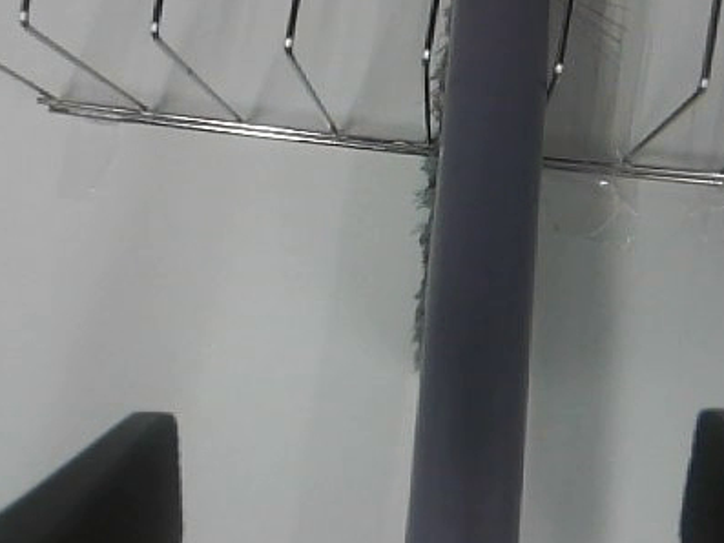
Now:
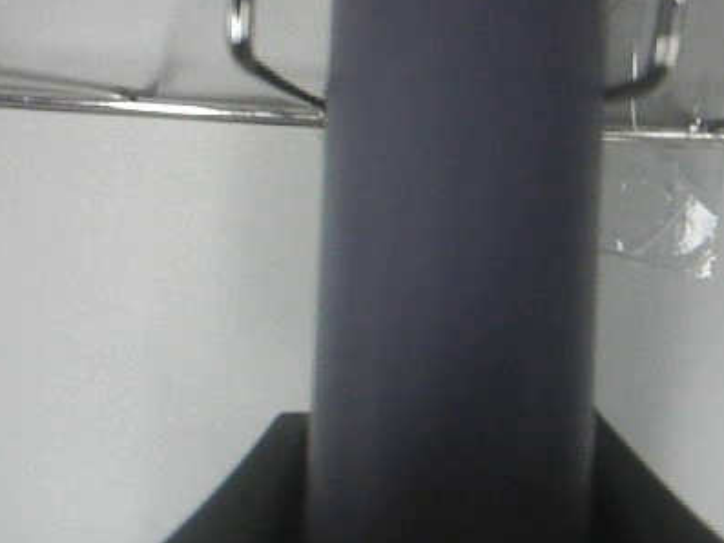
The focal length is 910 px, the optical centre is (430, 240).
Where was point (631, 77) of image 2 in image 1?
[590, 140]
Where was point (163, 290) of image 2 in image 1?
[334, 239]
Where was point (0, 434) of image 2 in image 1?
[238, 315]
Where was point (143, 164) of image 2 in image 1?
[332, 171]
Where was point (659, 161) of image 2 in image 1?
[604, 185]
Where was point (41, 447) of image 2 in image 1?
[258, 324]
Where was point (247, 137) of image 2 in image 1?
[387, 160]
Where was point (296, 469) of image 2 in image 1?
on the gripper
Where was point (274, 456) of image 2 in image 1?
on the gripper
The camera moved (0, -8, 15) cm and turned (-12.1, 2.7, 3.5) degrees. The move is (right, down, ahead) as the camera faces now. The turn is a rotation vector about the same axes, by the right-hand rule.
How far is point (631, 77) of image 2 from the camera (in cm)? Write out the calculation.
In image 1: (590, 140)
Lens distortion: small
Corrected for the turn = (590, 140) rotated by (12.1, -2.7, -3.5) degrees = (540, -70)
Shift in y = -70 - 77 = -147 px
Pixels from centre = -70 - 240 = -310 px
Depth = (focal length * move down - pixels from centre * move ahead) / shift = (910 * (-8) - (-310) * 15) / (-147) = (-7280 - (-4650)) / (-147) = -2630 / (-147) = 17.9 cm
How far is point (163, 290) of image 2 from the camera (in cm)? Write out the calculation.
In image 1: (334, 239)
Lens distortion: small
Corrected for the turn = (334, 239) rotated by (12.1, -2.7, -3.5) degrees = (282, 51)
Shift in y = 51 - 290 = -239 px
Pixels from centre = 51 - 240 = -189 px
Depth = (focal length * move down - pixels from centre * move ahead) / shift = (910 * (-8) - (-189) * 15) / (-239) = (-7280 - (-2835)) / (-239) = -4445 / (-239) = 18.6 cm
